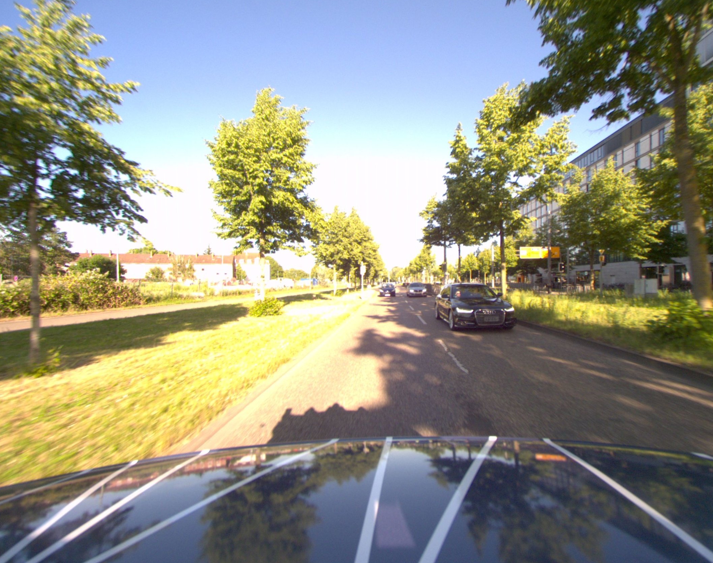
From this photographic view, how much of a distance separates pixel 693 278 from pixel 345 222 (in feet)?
101

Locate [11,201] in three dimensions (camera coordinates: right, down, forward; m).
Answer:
(-6.15, -1.44, 6.29)

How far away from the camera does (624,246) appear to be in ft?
70.0

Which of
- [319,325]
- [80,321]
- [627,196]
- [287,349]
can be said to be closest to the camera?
[287,349]

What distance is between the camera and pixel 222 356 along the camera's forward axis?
25.1 feet

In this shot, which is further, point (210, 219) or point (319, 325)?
point (210, 219)

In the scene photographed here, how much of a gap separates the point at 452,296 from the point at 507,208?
6560 millimetres

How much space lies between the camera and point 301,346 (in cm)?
789

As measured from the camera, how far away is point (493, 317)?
893 cm

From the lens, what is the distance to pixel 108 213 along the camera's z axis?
24.6 feet

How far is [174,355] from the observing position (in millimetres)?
8124

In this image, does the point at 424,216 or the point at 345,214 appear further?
the point at 345,214

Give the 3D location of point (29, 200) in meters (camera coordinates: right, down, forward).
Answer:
(-6.41, -1.61, 6.88)

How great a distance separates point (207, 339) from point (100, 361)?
2703 millimetres

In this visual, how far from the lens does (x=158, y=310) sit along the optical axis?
20408mm

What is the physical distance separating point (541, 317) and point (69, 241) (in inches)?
3974

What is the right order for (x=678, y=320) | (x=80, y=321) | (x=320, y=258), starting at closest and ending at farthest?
(x=678, y=320), (x=80, y=321), (x=320, y=258)

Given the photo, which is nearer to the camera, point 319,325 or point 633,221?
point 319,325

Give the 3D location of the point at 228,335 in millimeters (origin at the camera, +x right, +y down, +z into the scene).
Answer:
(-4140, 1812, 10699)

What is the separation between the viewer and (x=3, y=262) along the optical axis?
6600 cm

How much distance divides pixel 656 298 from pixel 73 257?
105883 millimetres

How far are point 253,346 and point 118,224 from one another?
404 cm

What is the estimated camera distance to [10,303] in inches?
591
